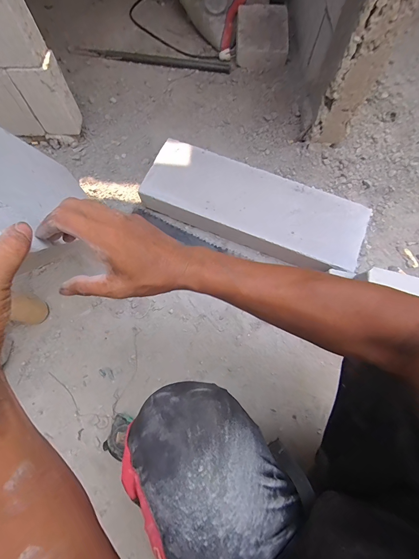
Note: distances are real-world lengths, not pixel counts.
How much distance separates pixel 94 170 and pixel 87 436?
755mm

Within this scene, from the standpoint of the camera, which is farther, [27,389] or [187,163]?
[187,163]

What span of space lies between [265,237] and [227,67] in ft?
2.632

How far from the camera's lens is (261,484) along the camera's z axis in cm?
28.1

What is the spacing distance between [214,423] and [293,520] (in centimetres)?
17.2

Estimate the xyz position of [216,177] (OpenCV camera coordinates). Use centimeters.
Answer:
(2.0, -27.5, 76.7)

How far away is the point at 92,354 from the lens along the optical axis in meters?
0.696

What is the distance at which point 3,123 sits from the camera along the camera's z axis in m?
0.844

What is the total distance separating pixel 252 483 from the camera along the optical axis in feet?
0.886

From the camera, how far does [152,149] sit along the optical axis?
94.5 cm

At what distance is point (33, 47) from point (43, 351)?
73.8 centimetres

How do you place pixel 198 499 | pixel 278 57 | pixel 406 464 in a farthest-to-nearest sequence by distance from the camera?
pixel 278 57
pixel 406 464
pixel 198 499

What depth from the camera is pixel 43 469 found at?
22.7cm

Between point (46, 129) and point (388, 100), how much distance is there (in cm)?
118.6

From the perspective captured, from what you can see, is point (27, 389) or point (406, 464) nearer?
point (406, 464)

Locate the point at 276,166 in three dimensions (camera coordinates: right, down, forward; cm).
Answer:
(21.5, -36.1, 90.8)

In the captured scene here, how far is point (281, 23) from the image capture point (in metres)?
1.072

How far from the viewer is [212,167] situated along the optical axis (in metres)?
0.782

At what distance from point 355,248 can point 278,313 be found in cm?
53.7

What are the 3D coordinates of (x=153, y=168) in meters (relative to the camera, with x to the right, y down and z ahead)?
(-0.158, -0.311, 0.798)

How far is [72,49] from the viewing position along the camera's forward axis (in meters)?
1.139

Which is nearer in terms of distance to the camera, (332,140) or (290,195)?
(290,195)

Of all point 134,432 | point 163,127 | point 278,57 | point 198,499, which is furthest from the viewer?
point 278,57
